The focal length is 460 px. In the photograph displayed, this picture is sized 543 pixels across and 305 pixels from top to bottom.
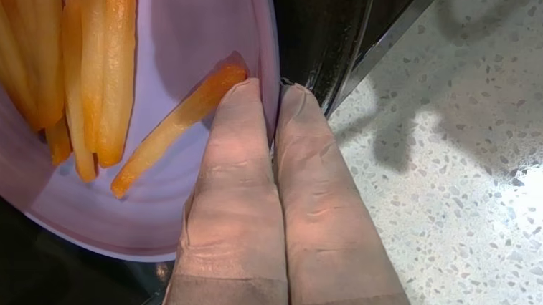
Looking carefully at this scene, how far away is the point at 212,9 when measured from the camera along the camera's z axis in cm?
13.3

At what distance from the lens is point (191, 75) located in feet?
0.489

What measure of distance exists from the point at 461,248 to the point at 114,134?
147mm

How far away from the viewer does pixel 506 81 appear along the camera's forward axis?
16.1 cm

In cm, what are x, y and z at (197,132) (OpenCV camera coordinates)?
(-2.6, -0.7, 15.6)

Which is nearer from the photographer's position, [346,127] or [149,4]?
[149,4]

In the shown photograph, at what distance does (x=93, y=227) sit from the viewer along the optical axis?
190 millimetres

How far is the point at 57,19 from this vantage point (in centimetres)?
16.0

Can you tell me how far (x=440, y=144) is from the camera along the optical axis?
0.184 meters

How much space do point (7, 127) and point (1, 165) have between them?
0.060 ft

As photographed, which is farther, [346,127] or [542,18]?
[346,127]

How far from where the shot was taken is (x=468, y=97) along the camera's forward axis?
0.558ft

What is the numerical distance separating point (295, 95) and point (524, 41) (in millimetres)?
85

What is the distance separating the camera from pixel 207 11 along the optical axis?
0.135m

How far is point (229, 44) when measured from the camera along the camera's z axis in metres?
0.134

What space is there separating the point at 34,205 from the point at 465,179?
0.181 meters

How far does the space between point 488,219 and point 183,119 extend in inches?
4.84

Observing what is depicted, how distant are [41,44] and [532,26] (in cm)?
16.8

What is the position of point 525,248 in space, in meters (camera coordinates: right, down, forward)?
(0.094, 0.035, 0.184)

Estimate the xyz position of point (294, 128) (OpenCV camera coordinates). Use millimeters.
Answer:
(5, -6, 107)
